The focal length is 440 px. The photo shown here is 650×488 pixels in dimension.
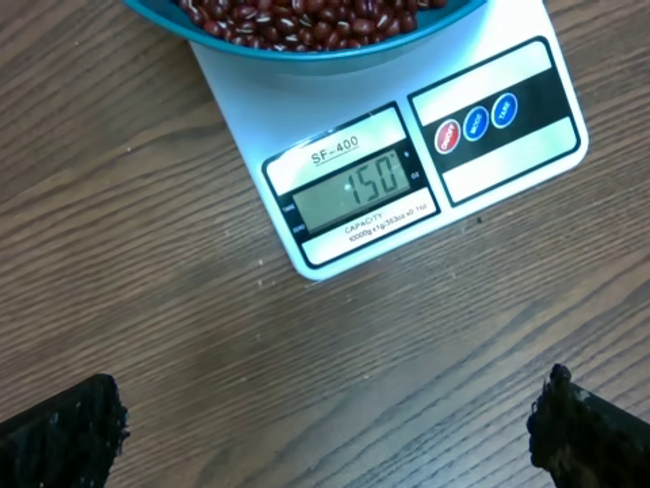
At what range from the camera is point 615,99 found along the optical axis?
0.22 metres

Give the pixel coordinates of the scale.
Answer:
(497, 149)

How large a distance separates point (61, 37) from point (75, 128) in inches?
1.79

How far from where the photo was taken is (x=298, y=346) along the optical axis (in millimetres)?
227

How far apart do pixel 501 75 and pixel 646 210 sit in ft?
0.35

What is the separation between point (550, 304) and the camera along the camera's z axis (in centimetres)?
22.3

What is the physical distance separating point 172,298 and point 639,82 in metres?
0.26

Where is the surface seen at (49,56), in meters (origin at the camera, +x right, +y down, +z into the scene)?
(-0.138, -0.094, 0.223)

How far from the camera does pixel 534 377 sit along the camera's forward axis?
0.737ft

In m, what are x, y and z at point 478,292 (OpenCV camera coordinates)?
(0.079, 0.025, 0.223)

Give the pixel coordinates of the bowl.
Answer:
(308, 50)

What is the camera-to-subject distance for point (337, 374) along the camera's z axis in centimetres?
22.7

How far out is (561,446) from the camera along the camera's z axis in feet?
0.29

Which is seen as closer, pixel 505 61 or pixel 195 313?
pixel 505 61

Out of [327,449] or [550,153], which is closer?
[550,153]

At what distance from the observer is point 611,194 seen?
219 mm

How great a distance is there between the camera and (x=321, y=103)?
0.20 m

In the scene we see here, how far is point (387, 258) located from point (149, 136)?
135mm
